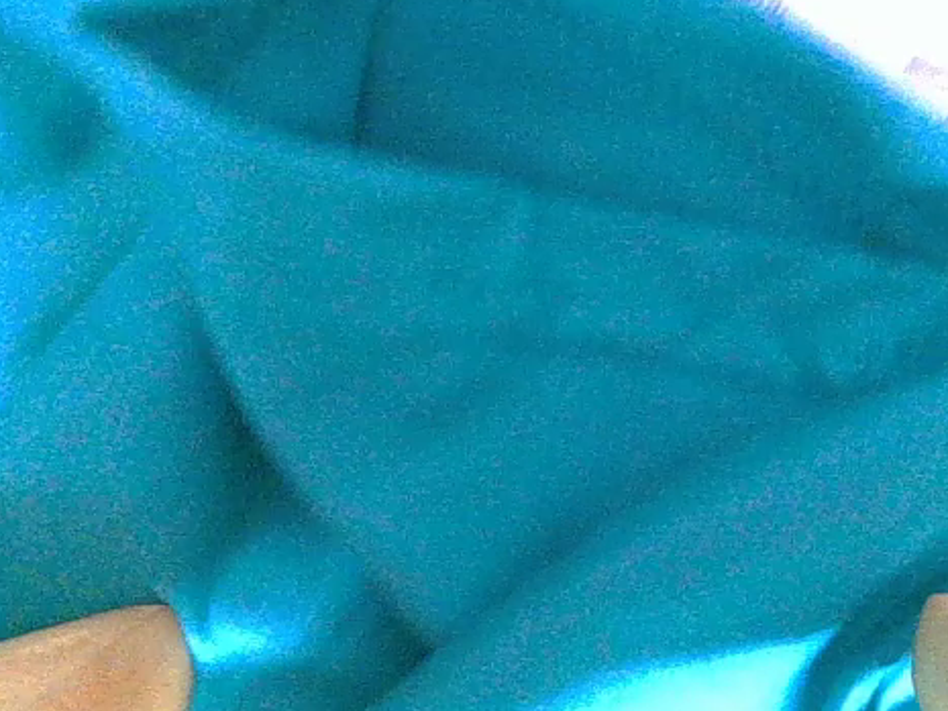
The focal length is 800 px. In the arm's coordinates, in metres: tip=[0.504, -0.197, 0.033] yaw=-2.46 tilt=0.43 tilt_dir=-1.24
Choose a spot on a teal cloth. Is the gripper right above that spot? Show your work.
Teal cloth: at (398, 288)
Spot straight below the gripper: (544, 621)
Gap right in the image ≈ -0.016 m
Gap up in the image ≈ 0.042 m
Image right, in the arm's axes = (cos(yaw), sin(yaw)) = (cos(-2.46), sin(-2.46)) = (-0.777, -0.630)
Image up, in the arm's axes = (-sin(yaw), cos(yaw)) = (0.630, -0.777)
Move = gap right × image right + gap up × image up = -0.016 × (-0.777, -0.630) + 0.042 × (0.630, -0.777) = (0.039, -0.023) m
Target = tip + move = (0.504, -0.197) + (0.039, -0.023) = (0.543, -0.220) m
Length of the move = √(0.039² + (-0.023)²) = 0.045 m
Lined up (within 0.02 m)? 0.045 ≥ 0.02, so no
